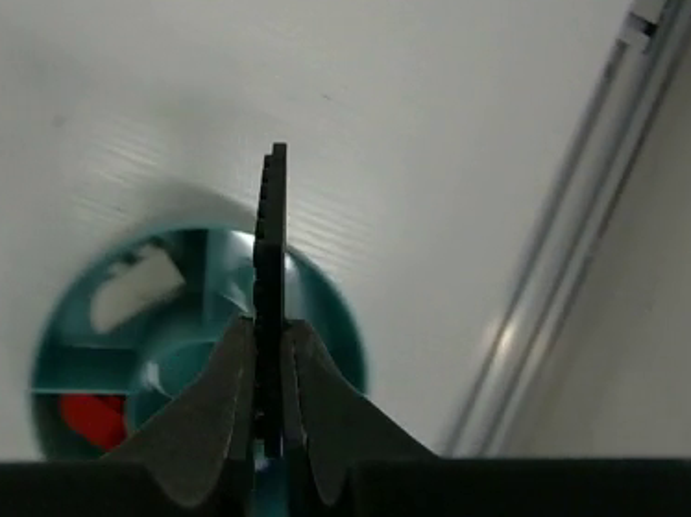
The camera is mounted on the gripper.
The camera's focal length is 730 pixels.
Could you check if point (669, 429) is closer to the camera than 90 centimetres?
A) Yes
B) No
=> A
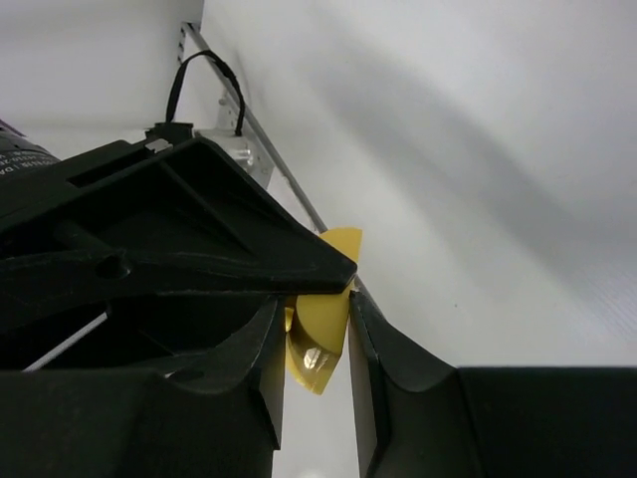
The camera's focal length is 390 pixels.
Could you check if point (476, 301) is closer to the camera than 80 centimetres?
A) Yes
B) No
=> A
